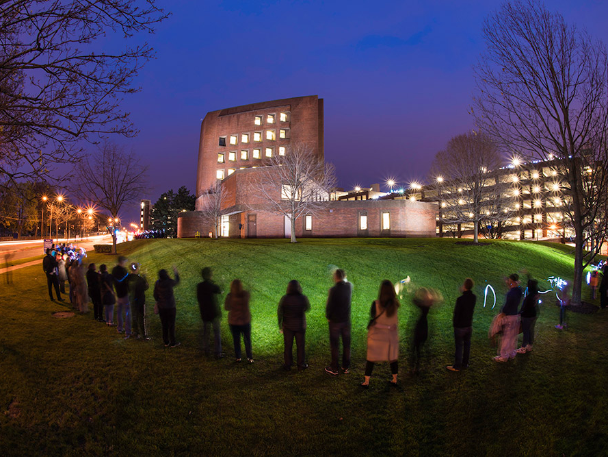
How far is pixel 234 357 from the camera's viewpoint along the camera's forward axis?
26.7ft

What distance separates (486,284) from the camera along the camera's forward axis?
1572cm

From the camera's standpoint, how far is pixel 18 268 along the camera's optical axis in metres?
23.7

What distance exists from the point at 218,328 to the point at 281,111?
54428mm

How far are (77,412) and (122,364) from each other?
1593mm

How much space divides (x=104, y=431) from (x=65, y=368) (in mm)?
2799

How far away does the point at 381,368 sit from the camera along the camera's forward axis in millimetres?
7458

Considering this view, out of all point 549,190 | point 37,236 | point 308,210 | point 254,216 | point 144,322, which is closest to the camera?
point 144,322

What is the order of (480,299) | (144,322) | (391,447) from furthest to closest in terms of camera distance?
(480,299), (144,322), (391,447)

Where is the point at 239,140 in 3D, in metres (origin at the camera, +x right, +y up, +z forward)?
(-11.51, 15.78, 60.68)

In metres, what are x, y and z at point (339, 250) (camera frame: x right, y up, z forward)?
(2.18, -1.32, 20.35)

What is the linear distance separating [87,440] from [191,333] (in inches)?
179

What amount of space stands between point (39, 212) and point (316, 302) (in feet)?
215

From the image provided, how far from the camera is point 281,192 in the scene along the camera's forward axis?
3464 centimetres

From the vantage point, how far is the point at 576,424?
5.36 m

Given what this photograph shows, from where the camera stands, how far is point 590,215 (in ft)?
51.1

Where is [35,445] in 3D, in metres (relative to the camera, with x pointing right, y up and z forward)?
(-4.12, -3.33, 5.35)

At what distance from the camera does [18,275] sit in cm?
2013

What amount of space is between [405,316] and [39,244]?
171 feet

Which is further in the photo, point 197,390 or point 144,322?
point 144,322

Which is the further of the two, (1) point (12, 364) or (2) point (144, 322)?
(2) point (144, 322)

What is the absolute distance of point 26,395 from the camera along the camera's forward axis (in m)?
6.59

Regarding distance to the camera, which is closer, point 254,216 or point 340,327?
point 340,327
